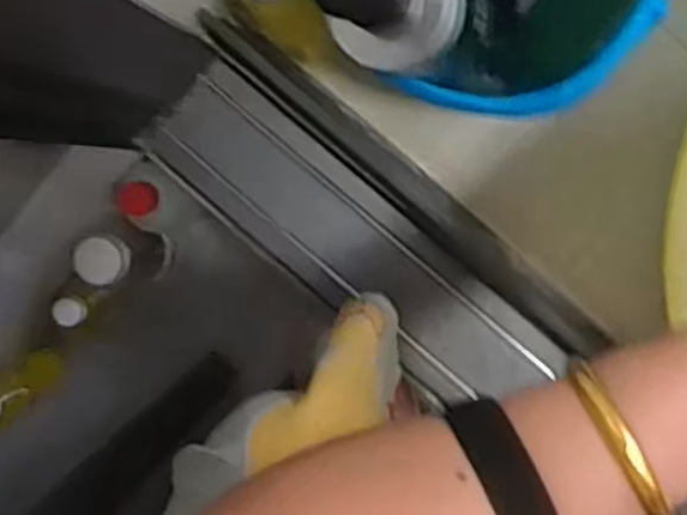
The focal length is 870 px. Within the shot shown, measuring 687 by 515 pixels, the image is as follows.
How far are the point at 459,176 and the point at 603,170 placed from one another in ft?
0.340

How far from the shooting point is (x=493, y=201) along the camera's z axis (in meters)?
0.624

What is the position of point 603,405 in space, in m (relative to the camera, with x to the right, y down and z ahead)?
(0.094, 0.053, 0.319)

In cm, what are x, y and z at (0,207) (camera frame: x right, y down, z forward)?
(-21.4, -3.1, 53.9)

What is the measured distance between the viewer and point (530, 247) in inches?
24.75

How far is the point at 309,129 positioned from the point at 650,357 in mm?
351

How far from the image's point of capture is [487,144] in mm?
619

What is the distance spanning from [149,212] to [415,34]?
1.053 ft

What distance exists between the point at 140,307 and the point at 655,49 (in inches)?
20.30

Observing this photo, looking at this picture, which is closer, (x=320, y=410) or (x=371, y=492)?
(x=371, y=492)

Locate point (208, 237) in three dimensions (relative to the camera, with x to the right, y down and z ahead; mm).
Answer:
(-131, -19, 843)

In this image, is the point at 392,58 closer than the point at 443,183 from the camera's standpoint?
Yes

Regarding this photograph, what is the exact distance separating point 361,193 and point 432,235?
0.059 m

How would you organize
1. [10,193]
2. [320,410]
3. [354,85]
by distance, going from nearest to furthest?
[320,410], [10,193], [354,85]

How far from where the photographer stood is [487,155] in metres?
0.620

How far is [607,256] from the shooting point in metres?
0.634

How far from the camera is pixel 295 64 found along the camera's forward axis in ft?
2.003

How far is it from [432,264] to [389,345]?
0.090 metres

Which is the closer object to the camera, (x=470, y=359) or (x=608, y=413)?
(x=608, y=413)

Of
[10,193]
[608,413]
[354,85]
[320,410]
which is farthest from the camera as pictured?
[354,85]

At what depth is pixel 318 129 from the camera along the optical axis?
627mm

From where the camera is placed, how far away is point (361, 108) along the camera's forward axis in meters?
0.619

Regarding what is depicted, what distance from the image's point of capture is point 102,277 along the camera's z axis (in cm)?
66.5
